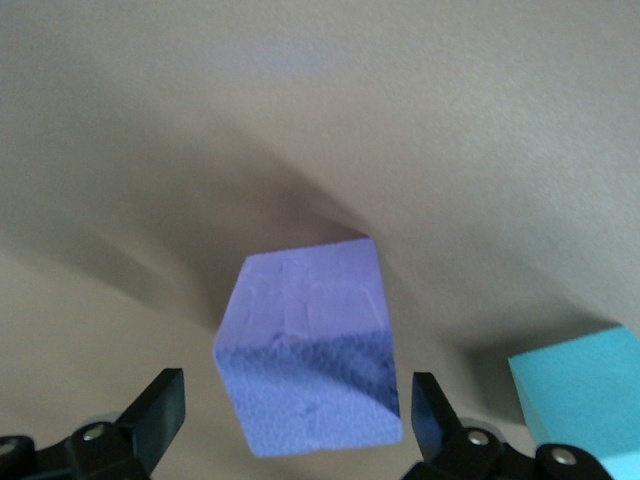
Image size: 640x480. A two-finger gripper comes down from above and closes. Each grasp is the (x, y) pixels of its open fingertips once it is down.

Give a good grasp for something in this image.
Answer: [[209, 311], [413, 368]]

